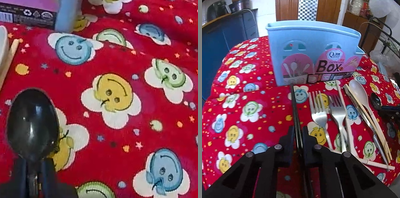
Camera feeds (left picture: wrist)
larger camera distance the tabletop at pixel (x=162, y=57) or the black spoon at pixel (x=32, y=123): The tabletop.
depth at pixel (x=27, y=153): 10.9 centimetres.
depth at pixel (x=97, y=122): 14.0 centimetres.
